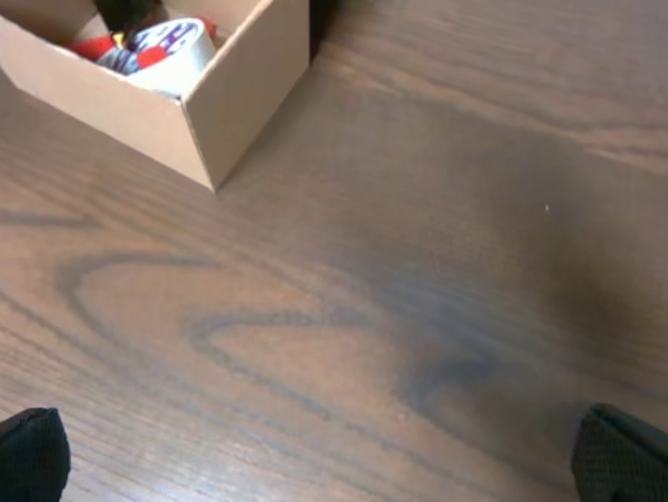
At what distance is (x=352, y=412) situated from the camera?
0.320 m

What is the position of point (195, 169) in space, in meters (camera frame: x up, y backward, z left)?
(0.055, -0.357, 0.093)

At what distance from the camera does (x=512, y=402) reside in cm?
32.5

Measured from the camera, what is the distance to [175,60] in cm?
34.7

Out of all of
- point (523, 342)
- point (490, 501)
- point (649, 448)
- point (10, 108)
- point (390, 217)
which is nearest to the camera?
point (649, 448)

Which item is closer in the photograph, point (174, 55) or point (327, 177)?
point (174, 55)

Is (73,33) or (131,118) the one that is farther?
(73,33)

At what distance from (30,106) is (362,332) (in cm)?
30.7

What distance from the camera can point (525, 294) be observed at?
353mm

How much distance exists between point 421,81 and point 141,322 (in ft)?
0.902

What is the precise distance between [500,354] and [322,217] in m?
0.147

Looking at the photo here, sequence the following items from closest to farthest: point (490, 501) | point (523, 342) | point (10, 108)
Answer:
1. point (490, 501)
2. point (523, 342)
3. point (10, 108)

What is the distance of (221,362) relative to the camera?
1.083 feet

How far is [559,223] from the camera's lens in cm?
37.4

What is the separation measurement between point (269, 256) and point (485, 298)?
0.144 m

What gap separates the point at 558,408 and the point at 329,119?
25.1cm

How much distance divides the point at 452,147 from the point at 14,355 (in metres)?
0.329

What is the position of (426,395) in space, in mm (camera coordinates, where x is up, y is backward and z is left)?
(-87, -326, -56)

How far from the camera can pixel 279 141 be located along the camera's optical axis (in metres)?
0.396

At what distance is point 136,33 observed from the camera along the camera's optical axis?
0.405m

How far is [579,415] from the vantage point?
0.323 metres

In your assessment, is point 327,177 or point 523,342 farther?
point 327,177

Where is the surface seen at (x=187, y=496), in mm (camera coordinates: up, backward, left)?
(-139, -299, 83)
